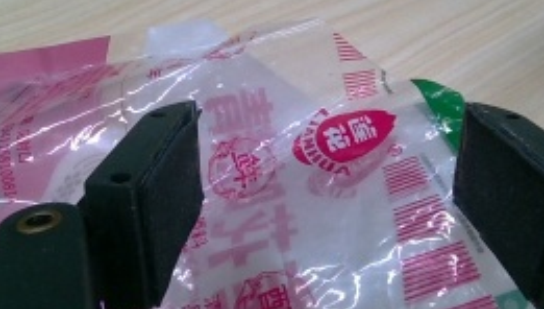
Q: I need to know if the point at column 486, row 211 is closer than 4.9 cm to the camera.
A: No.
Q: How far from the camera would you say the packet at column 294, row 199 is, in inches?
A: Roughly 5 in from the viewpoint.
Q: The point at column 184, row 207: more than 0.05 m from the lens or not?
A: Yes.
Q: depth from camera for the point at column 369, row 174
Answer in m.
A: Approximately 0.12 m.
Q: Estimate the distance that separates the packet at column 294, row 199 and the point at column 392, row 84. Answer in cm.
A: Close to 5 cm.
